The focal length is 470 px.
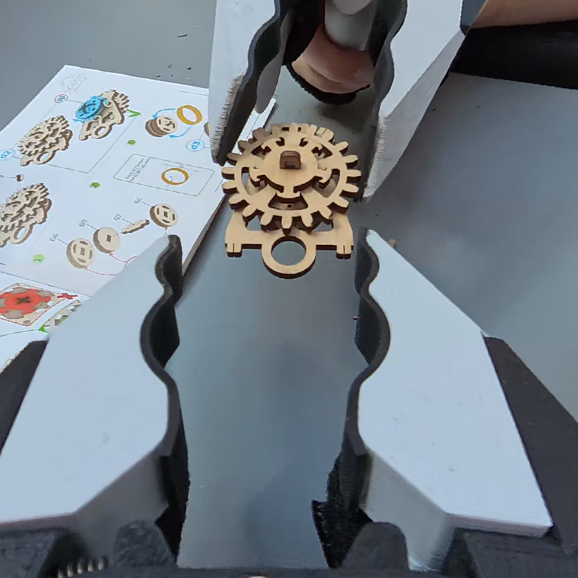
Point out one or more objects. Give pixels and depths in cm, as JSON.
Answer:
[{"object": "flat wooden gear assembly", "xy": [290, 190], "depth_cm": 14.1}, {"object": "open instruction booklet", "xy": [50, 215], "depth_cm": 22.2}, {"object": "grey table", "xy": [562, 294], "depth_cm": 20.3}]

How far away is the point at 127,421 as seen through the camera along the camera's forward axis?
7.5 centimetres

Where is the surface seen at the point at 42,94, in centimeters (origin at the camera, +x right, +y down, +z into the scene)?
(-15.2, -11.9, 28.1)

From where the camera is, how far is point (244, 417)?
0.568ft

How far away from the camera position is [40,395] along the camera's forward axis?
79 millimetres

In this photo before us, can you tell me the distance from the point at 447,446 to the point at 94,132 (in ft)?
0.845

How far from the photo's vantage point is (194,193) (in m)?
0.232

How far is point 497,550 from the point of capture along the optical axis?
6.1cm

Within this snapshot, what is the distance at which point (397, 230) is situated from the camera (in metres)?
0.222

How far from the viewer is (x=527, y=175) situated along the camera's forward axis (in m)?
0.242

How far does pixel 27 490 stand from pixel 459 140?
10.04 inches

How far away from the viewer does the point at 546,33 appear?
0.923 feet

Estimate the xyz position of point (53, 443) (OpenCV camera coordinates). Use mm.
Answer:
(-36, 24, 71)
